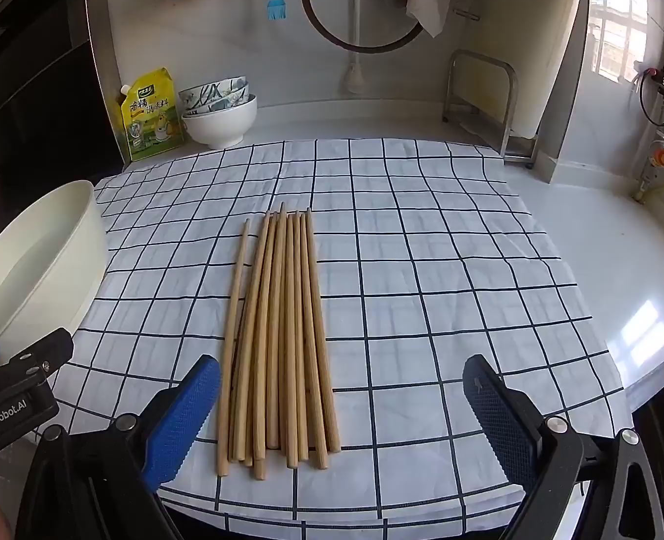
Q1. Distance of the metal rack seen at (488,99) from the lens?
A1. 0.391 m

Q2. Depth estimate for the white checked cloth seen at (438,290), please.
A2. 0.237 m

Q3. I want to know how far the spot at pixel (277,216) is from the camera.
A3. 0.307 m

